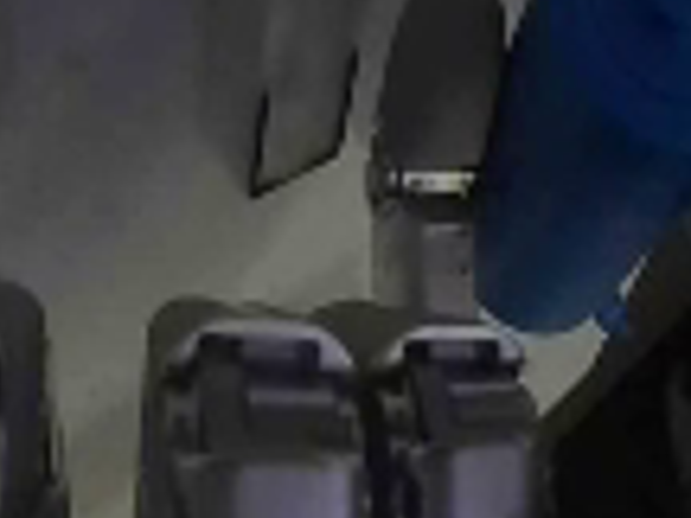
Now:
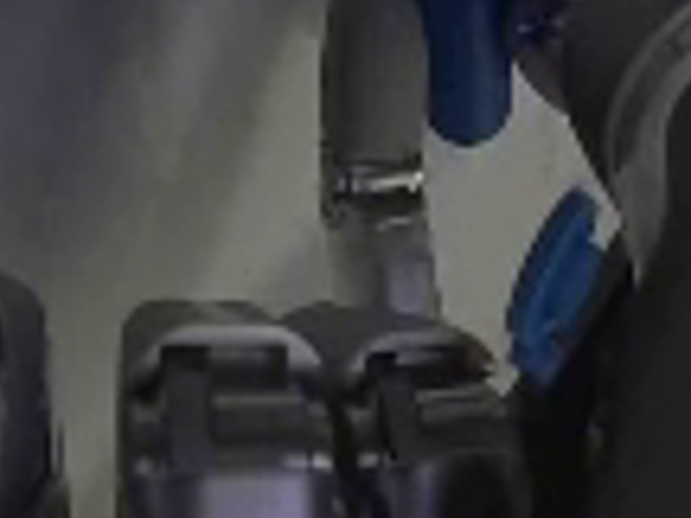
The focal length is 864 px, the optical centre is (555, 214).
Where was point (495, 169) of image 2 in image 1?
hidden
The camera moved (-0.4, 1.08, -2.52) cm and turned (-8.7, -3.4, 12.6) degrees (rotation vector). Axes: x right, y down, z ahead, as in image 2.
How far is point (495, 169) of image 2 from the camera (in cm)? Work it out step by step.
Match in image 1: hidden, so can't triangulate
Depth by eye ≈ 27.7 cm
